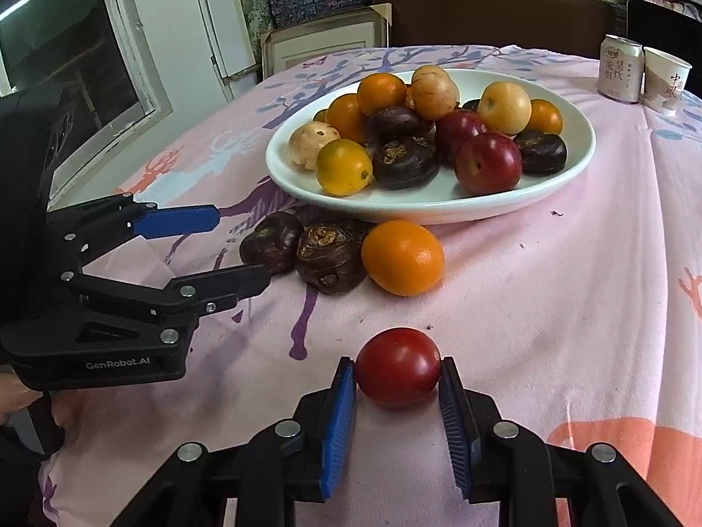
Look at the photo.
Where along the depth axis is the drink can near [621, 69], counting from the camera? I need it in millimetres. 289 millimetres
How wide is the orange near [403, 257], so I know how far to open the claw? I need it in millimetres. 41 millimetres
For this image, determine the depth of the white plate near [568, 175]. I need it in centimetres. 15.8 centimetres
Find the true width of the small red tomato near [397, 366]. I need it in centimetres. 3.0 centimetres
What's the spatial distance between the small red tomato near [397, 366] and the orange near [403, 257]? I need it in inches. 2.2 inches
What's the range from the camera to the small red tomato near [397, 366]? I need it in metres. 0.108 metres
